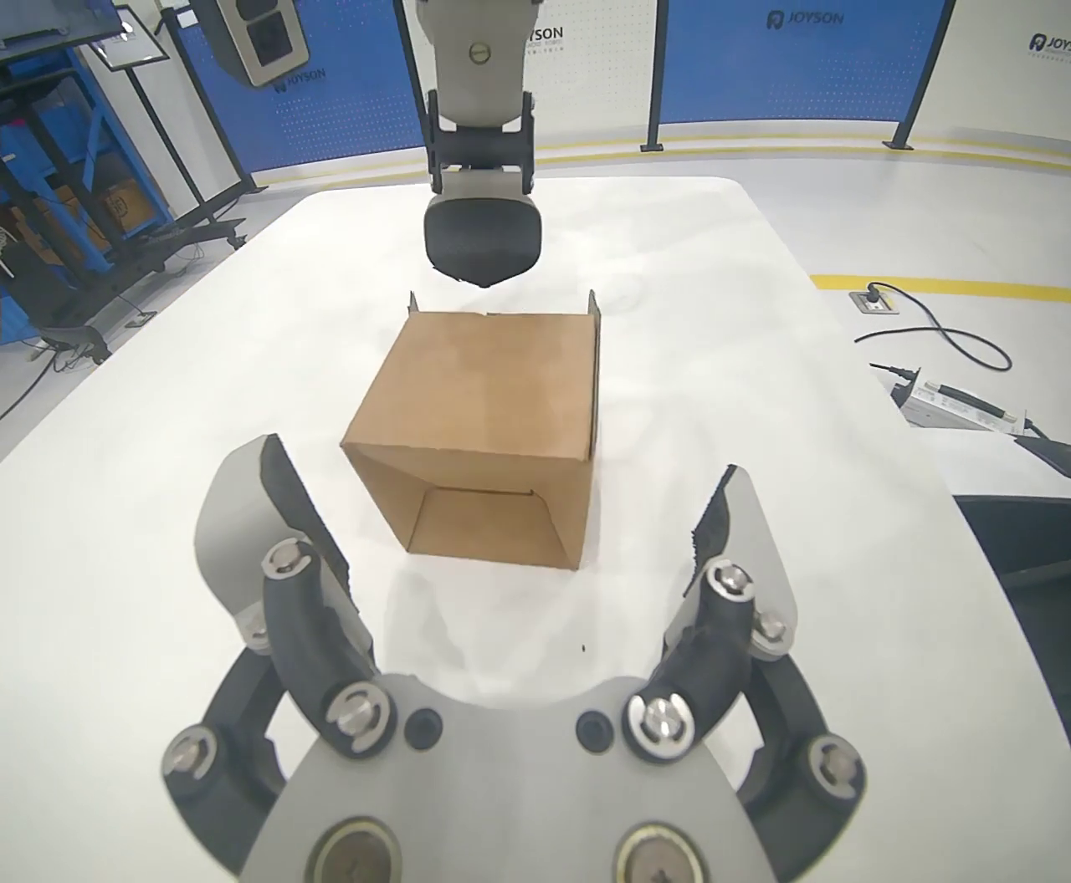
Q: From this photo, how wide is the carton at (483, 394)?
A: Approximately 3.3 in
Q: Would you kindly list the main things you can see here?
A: Gripper, cardboard box, white table, robotic arm, partition panels, cables
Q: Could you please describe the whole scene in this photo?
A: A robot gripper with two open fingers is in the foreground, facing an open brown cardboard box on a white table. Another robotic arm reaches in from the far side of the table. Behind it are blue and white partition panels, and there are cables on the floor to the right.
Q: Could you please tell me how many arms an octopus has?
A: An octopus has eight arms.
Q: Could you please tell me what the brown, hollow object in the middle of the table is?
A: An open cardboard box
